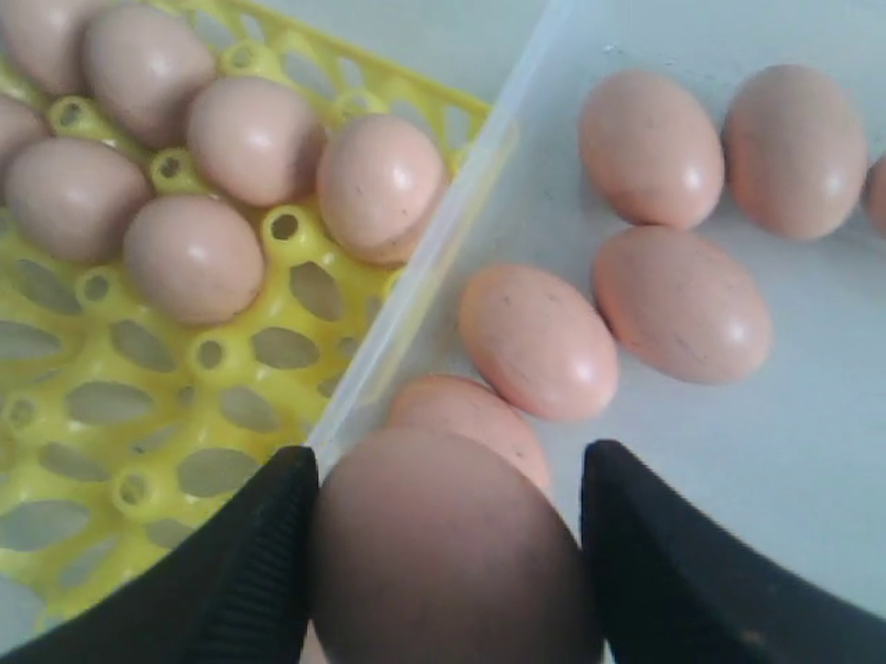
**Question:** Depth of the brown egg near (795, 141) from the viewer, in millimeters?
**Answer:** 208 millimeters.

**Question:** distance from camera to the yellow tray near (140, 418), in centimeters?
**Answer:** 25.5 centimeters.

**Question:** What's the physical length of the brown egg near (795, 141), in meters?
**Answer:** 0.056 meters.

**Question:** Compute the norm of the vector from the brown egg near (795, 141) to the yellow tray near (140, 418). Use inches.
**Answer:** 9.5 inches.

